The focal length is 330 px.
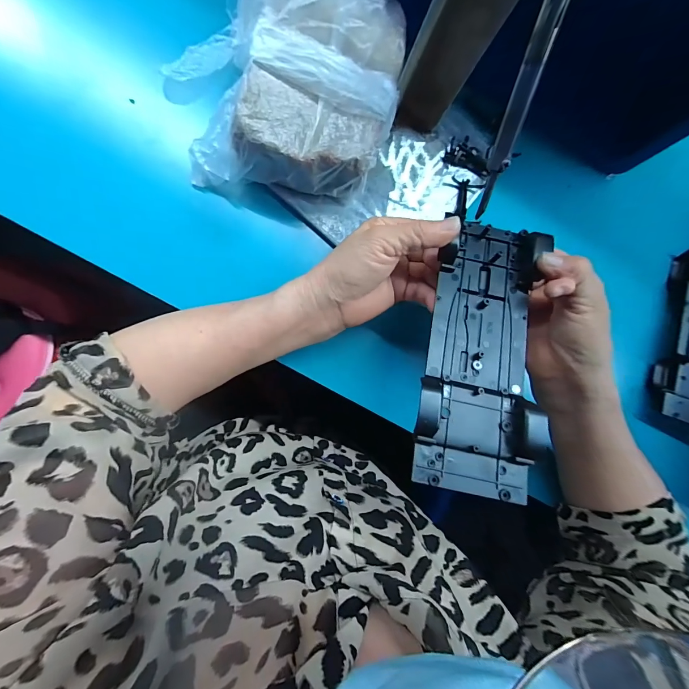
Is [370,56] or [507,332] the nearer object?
[507,332]

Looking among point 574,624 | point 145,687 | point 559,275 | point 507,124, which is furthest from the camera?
point 574,624

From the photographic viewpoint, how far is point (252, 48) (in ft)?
0.837

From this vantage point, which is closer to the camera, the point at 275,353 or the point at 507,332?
the point at 507,332

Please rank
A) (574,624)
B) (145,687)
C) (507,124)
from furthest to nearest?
1. (574,624)
2. (507,124)
3. (145,687)

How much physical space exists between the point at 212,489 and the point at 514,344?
0.254 metres

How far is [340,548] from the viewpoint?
0.251m

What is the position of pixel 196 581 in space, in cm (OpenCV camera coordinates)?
(-8.5, 13.5, 19.0)

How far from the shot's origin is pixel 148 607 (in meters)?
0.178

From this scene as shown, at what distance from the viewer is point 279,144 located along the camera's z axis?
0.853 feet

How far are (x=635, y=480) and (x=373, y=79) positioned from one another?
0.395m

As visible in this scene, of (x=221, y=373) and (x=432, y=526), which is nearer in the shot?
(x=221, y=373)

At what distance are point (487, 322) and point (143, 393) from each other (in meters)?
0.250

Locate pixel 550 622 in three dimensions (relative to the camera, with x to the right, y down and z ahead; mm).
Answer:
(164, 222, 265)

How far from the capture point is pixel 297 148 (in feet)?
0.863

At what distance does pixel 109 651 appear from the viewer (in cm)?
14.9

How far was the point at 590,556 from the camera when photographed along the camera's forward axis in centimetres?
29.2

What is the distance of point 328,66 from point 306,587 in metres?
0.363

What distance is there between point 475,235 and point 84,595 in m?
0.317

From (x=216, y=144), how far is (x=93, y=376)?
0.687 ft

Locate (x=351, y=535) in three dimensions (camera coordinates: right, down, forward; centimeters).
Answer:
(0.6, 15.4, 26.8)

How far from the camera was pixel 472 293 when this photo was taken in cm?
24.5

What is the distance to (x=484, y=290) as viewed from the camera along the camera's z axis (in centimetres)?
24.7
